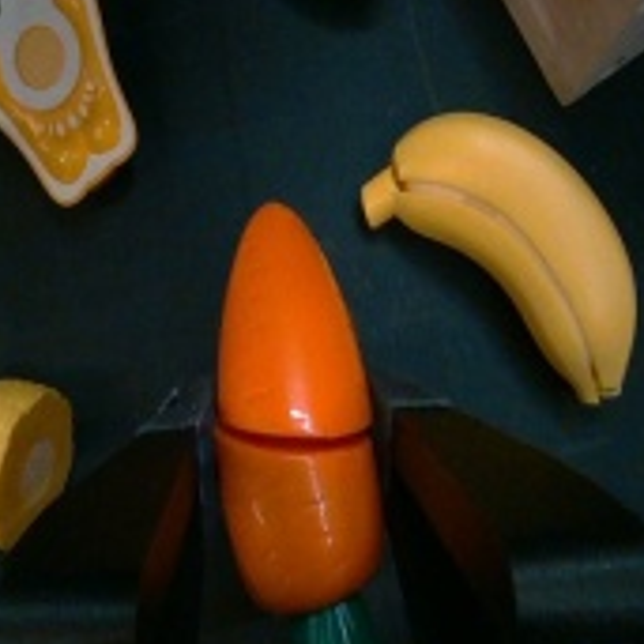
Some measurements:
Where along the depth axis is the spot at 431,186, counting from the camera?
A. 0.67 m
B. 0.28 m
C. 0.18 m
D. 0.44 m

C.

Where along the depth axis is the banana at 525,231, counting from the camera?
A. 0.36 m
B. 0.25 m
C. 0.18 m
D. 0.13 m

C.

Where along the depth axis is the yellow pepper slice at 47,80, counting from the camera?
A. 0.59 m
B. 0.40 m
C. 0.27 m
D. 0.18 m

D.

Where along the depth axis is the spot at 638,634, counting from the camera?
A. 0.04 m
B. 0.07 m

B.

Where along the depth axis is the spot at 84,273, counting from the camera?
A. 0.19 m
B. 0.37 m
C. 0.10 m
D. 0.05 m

A.

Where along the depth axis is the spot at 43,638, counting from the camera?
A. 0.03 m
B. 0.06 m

B.

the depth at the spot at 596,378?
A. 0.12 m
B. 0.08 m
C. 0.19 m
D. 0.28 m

C.

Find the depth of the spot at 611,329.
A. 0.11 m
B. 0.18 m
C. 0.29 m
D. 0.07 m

B.

